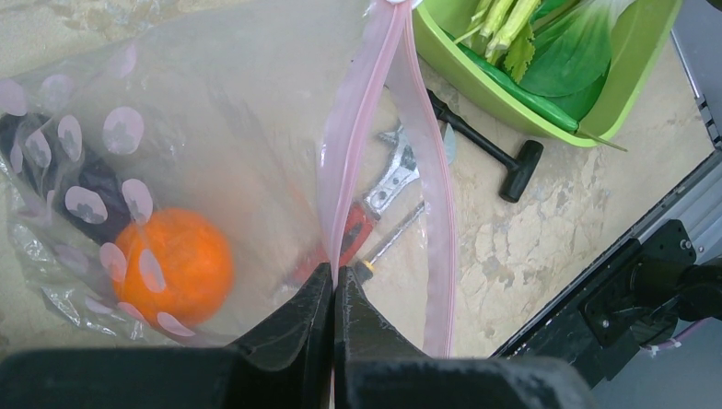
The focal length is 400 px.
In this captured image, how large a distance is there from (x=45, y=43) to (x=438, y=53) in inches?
13.08

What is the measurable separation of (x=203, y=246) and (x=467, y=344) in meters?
0.320

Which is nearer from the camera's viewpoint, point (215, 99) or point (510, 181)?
point (215, 99)

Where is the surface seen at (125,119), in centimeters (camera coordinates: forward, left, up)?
(32.7, 19.6, 7.1)

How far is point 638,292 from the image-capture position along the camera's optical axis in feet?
1.626

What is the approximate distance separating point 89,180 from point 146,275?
124 mm

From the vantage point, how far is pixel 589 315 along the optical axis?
1.605 ft

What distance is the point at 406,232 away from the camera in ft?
1.376

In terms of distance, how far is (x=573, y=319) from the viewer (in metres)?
0.488

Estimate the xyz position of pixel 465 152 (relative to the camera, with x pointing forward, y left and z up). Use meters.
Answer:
(0.441, -0.115, 0.057)

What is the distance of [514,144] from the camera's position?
0.460 meters

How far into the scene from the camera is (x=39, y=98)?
31.3 cm

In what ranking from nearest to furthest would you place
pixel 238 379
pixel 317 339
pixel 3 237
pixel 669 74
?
pixel 238 379
pixel 317 339
pixel 3 237
pixel 669 74

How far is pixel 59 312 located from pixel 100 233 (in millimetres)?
79

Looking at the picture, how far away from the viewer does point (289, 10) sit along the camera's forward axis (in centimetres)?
37.3

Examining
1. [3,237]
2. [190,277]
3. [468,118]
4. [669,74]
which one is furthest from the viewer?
[669,74]

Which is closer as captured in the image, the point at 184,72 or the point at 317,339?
the point at 317,339

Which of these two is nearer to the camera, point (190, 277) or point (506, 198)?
point (190, 277)

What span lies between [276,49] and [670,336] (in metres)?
0.618

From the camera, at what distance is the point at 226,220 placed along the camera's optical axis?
332 millimetres

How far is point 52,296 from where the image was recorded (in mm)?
318

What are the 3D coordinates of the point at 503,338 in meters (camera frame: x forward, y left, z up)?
(0.465, -0.167, -0.157)

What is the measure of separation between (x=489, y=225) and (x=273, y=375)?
0.442 metres
